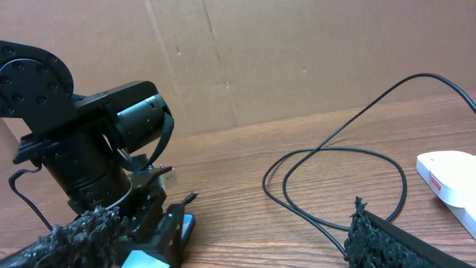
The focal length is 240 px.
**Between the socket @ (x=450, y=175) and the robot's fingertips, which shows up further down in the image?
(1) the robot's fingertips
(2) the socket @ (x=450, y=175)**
1

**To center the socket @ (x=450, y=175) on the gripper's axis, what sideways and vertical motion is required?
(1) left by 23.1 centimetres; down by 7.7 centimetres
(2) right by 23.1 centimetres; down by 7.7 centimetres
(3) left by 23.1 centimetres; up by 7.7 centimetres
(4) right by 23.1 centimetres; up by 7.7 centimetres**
2

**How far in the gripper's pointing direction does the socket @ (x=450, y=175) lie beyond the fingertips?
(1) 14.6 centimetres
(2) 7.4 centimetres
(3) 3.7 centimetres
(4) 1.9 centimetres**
1

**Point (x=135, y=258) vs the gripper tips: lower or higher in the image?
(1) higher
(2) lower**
2

